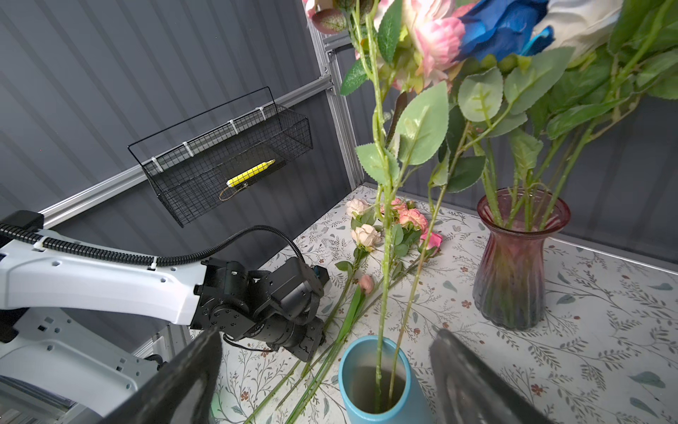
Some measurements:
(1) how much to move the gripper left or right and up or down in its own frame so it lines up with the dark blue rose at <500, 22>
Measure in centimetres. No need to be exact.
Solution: 12 cm right; 12 cm up.
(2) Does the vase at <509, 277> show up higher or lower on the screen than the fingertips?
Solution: Higher.
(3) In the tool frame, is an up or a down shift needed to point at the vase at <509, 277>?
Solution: Down.
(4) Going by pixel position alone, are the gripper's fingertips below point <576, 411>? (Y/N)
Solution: N.
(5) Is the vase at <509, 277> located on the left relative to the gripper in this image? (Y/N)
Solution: N.
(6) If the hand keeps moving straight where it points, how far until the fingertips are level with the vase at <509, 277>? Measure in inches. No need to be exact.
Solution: 8 in.
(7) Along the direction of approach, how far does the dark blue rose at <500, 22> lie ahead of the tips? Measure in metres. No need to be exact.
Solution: 0.14 m.
